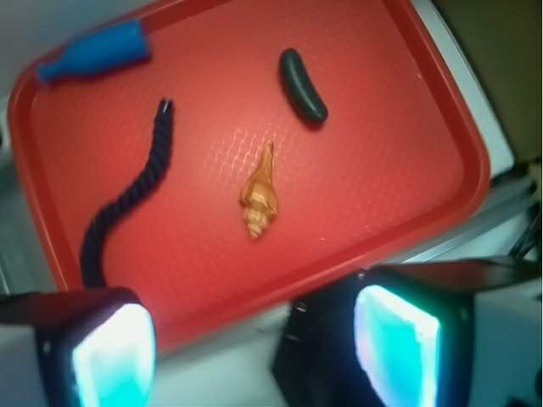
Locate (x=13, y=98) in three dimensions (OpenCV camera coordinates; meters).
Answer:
(-0.242, -0.108, 0.252)

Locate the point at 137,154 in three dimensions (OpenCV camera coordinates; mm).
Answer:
(-112, -49, 257)

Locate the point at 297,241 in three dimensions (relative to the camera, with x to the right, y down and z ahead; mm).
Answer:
(35, 30, 250)

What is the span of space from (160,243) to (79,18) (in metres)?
0.24

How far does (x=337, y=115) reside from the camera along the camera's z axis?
255 mm

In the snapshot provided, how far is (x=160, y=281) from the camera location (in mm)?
251

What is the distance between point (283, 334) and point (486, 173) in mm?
234

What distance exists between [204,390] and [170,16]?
353 mm

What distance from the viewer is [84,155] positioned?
25.8 cm

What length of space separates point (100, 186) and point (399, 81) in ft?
0.98

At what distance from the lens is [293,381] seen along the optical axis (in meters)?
0.23

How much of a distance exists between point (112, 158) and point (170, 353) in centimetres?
18.6

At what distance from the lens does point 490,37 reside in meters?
0.23

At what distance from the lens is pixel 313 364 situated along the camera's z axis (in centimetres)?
23.0

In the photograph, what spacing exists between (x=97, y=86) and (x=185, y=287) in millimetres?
209

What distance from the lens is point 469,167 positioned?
0.25 metres

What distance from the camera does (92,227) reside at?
0.25 meters

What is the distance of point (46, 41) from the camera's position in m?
0.25
